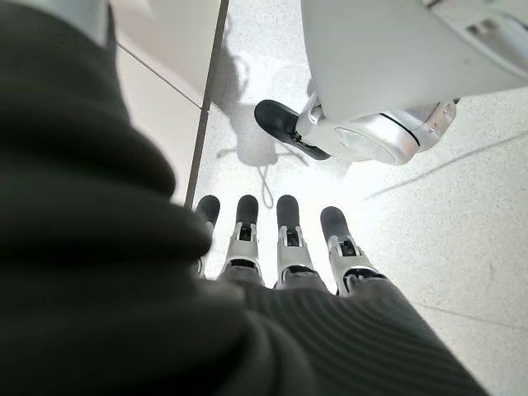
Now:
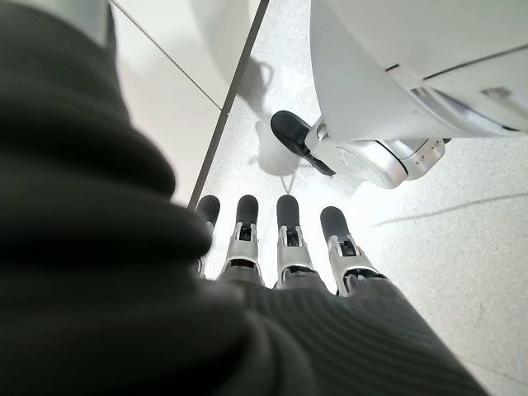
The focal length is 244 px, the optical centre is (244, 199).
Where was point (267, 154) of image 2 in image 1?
[255, 148]
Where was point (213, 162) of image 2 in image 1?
[201, 163]
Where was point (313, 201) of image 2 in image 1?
[311, 189]
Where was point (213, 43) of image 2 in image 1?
[182, 38]
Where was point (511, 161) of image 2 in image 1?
[500, 117]
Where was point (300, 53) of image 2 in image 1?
[273, 37]
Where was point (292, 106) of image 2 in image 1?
[273, 94]
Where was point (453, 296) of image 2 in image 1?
[462, 260]
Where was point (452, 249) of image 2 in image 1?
[455, 214]
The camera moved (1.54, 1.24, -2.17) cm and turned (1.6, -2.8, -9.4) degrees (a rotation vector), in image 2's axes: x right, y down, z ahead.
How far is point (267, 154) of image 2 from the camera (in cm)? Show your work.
In image 1: (255, 148)
Lens distortion: small
With the camera's turn undone = (255, 148) rotated by (-1.6, 2.8, 9.4) degrees = (274, 158)
Disparity in x = 274 - 267 = 7 px, too small to triangulate
Depth ≈ 54.5 cm
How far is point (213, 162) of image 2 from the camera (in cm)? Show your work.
In image 1: (201, 163)
Lens distortion: small
With the camera's turn undone = (201, 163) rotated by (-1.6, 2.8, 9.4) degrees = (219, 165)
Disparity in x = 219 - 213 = 6 px, too small to triangulate
Depth ≈ 56.1 cm
